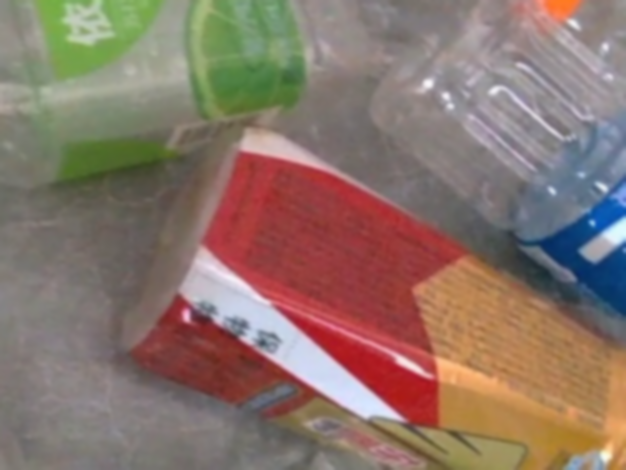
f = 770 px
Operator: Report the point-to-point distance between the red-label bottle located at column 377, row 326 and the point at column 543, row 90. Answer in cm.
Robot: The distance is about 10.1 centimeters.
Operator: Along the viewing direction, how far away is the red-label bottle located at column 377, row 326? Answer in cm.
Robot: Somewhere near 19.7 centimeters.
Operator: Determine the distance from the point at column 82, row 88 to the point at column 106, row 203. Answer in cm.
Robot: It's about 5.7 centimeters.
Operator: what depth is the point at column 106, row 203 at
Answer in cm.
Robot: It's roughly 24.2 centimeters from the lens.
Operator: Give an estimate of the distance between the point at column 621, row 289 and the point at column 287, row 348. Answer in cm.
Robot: 13.3 centimeters
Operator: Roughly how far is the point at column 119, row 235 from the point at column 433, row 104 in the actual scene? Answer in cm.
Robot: That's roughly 10.7 centimeters.
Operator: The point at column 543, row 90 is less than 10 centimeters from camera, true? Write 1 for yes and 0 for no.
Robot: 0
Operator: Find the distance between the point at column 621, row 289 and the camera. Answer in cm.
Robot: Depth: 26.8 centimeters.
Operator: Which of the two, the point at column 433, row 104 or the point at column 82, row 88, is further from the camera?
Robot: The point at column 433, row 104 is the farther one.
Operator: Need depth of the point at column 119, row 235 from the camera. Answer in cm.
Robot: Somewhere near 24.2 centimeters.
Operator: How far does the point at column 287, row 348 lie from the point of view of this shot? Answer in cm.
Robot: About 19.0 centimeters.
